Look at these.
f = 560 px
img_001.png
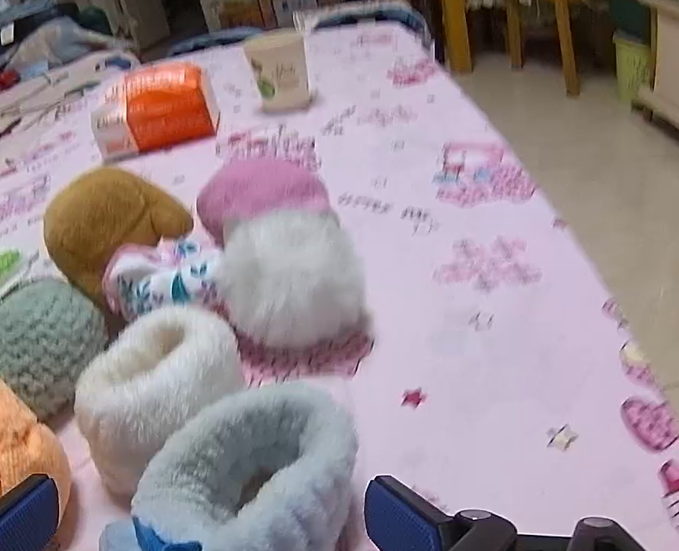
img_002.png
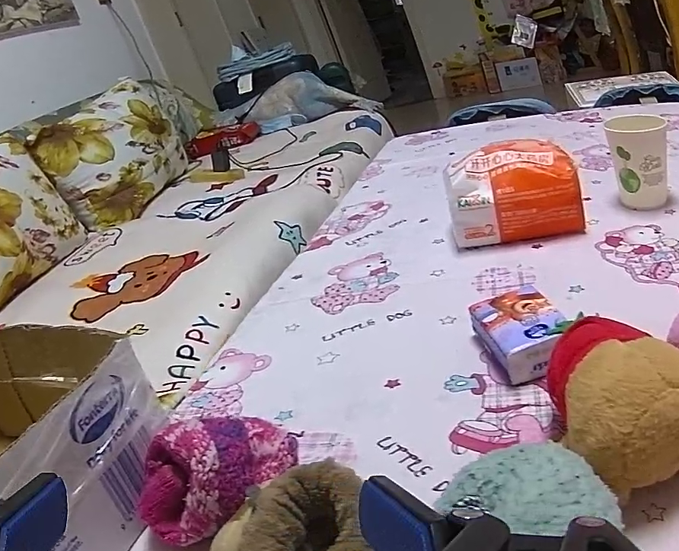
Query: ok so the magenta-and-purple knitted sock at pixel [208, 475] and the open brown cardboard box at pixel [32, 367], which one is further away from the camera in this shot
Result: the open brown cardboard box
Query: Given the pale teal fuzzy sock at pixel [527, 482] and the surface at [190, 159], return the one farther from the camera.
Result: the surface at [190, 159]
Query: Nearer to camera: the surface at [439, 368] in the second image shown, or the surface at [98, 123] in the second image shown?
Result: the surface at [439, 368] in the second image shown
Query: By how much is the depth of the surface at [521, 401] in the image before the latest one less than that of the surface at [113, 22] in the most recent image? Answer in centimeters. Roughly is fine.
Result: 161cm
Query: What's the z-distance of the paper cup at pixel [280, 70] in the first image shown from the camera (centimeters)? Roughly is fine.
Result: 50cm
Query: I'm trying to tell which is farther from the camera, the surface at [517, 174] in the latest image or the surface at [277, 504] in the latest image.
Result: the surface at [517, 174] in the latest image
